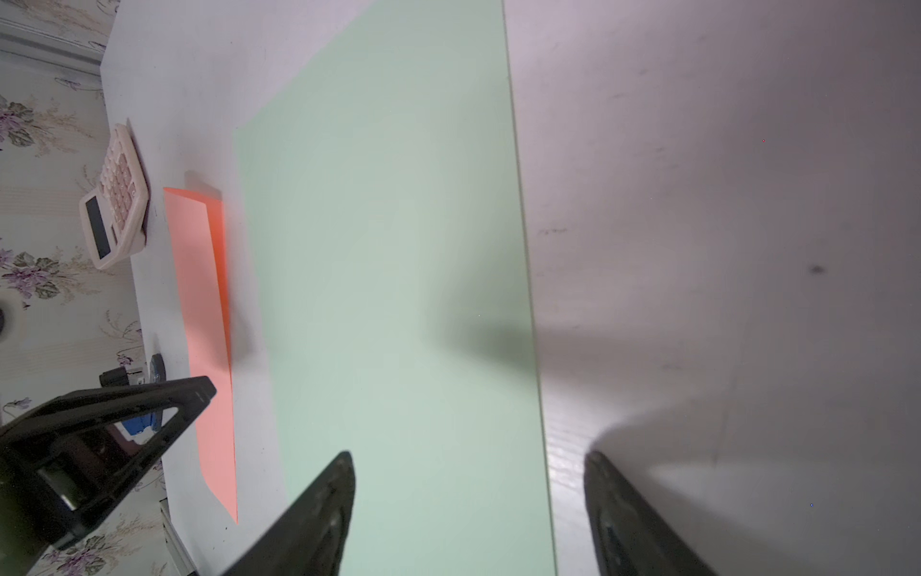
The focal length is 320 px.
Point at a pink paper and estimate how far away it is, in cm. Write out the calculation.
Pixel: (187, 212)
Edges: (190, 197), (234, 520)
Size in pixels = √((234 - 190)² + (520 - 197)²) = 326 px
Physical size ≈ 30.1 cm
Distance = focal length × physical size / size in pixels = 320 × 30.1 / 326 = 29.5 cm
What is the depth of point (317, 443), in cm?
20.1
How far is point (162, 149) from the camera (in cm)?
34.1
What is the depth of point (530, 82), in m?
0.10
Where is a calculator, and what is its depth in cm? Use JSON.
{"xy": [113, 207], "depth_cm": 42.6}
